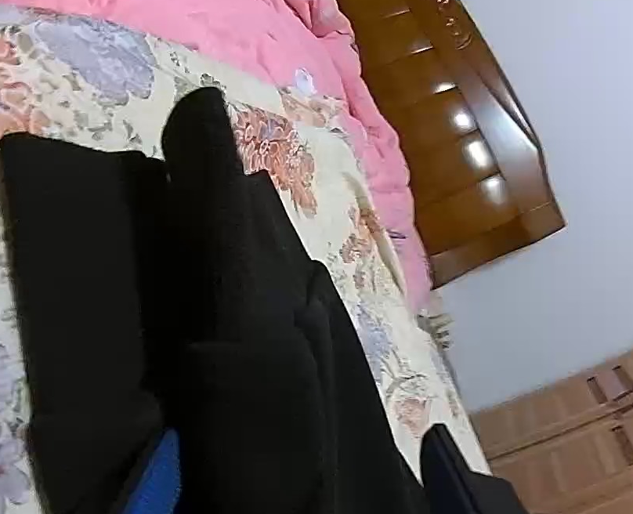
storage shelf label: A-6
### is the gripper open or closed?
it's hard to say, since the black shapes up close blend together and no clear pair of jaws can be made out.

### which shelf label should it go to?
it should go to shelf A-6.

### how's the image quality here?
it's a bit soft and grainy, and the black parts up close are so dark that they show little detail.

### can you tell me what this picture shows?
it's a tilted view of a bed with a floral sheet and pink bedding, a shiny wooden headboard against a pale wall, and some dark black objects up close in front.

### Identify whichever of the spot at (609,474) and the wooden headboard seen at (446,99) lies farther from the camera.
the wooden headboard seen at (446,99)

